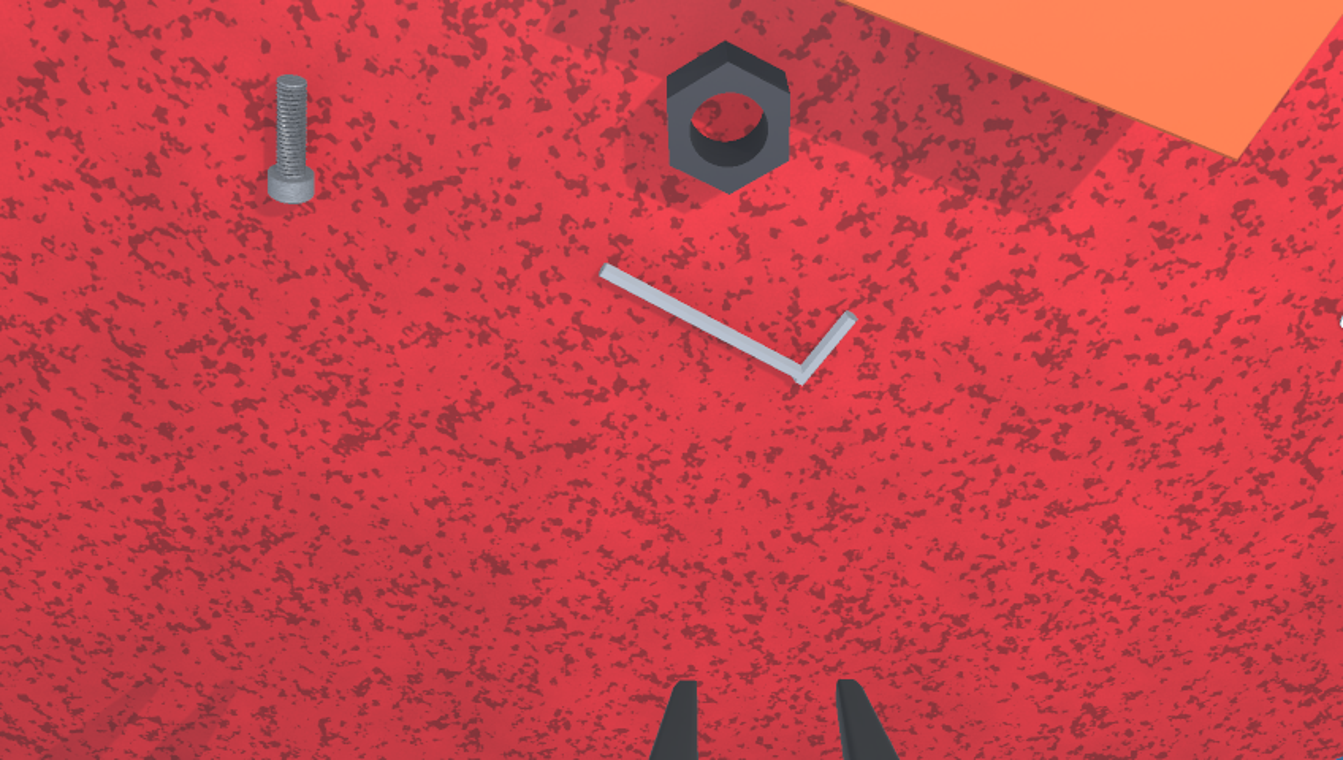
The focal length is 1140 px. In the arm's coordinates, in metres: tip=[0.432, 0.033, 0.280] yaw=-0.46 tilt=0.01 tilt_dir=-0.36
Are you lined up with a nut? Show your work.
Nut: pixel (745, 151)
Where the gripper would land: (712, 115)
Error right in the picture ≈ 0.009 m
Error up in the picture ≈ -0.007 m
Picture right, in the arm's axes = (cos(yaw), sin(yaw)) = (cos(-0.46), sin(-0.46)) = (0.896, -0.444)
Picture up, in the arm's axes = (-sin(yaw), cos(yaw)) = (0.444, 0.896)
Move = error right · picture right + error up · picture up = 0.009 · (0.896, -0.444) + (-0.007) · (0.444, 0.896) = (0.005, -0.010) m
Target = tip + move = (0.432, 0.033) + (0.005, -0.010) = (0.437, 0.023) m
Length of the move = √(0.005² + (-0.010)²) = 0.011 m
Lined up (within 0.02 m)? 0.011 < 0.02, so yes
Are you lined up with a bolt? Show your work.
Bolt: pixel (290, 144)
Where the gripper would land: (712, 115)
Error right in the picture ≈ -0.115 m
Error up in the picture ≈ -0.002 m
Picture right, in the arm's axes = (cos(yaw), sin(yaw)) = (cos(-0.46), sin(-0.46)) = (0.896, -0.444)
Picture up, in the arm's axes = (-sin(yaw), cos(yaw)) = (0.444, 0.896)
Move = error right · picture right + error up · picture up = -0.115 · (0.896, -0.444) + (-0.002) · (0.444, 0.896) = (-0.104, 0.049) m
Target = tip + move = (0.432, 0.033) + (-0.104, 0.049) = (0.328, 0.082) m
Length of the move = √((-0.104)² + 0.049²) = 0.115 m
Lined up (within 0.02 m)? 0.115 ≥ 0.02, so no
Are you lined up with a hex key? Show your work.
Hex key: pixel (729, 333)
Where the gripper would land: (712, 115)
Error right in the picture ≈ 0.005 m
Error up in the picture ≈ -0.069 m
Picture right, in the arm's axes = (cos(yaw), sin(yaw)) = (cos(-0.46), sin(-0.46)) = (0.896, -0.444)
Picture up, in the arm's axes = (-sin(yaw), cos(yaw)) = (0.444, 0.896)
Move = error right · picture right + error up · picture up = 0.005 · (0.896, -0.444) + (-0.069) · (0.444, 0.896) = (-0.026, -0.064) m
Target = tip + move = (0.432, 0.033) + (-0.026, -0.064) = (0.406, -0.031) m
Length of the move = √((-0.026)² + (-0.064)²) = 0.069 m
Lined up (within 0.02 m)? 0.069 ≥ 0.02, so no
